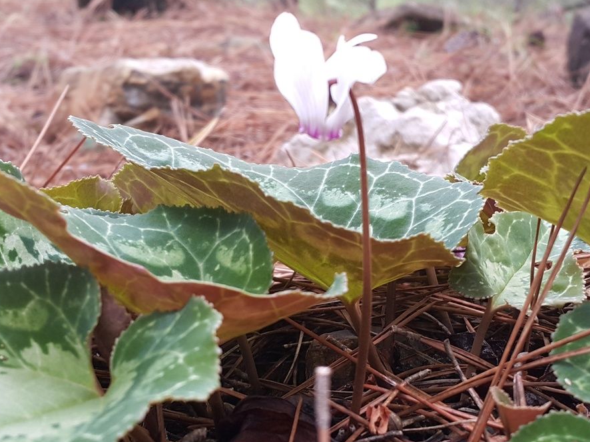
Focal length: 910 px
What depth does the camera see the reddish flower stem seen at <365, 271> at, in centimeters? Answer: Roughly 17.4 cm.
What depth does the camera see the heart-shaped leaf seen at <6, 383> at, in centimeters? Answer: Roughly 16.2 cm.
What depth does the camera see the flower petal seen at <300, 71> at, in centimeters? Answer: Roughly 21.3 cm.
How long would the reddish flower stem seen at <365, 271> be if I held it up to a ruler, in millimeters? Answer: Roughly 66 mm at its longest.
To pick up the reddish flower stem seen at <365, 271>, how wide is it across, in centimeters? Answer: About 0.2 cm across.
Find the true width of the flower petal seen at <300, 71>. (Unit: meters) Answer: It measures about 0.012 m.
